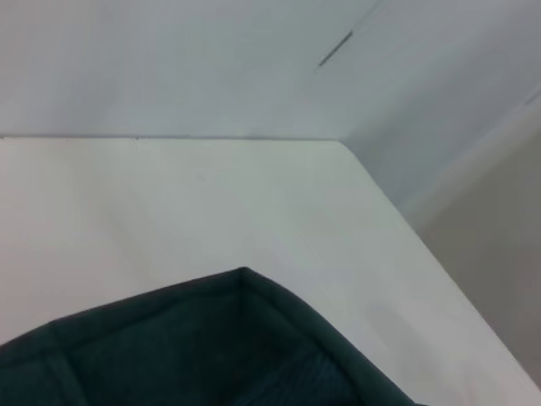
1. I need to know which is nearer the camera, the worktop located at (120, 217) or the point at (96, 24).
The point at (96, 24)
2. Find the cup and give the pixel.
No cup in view
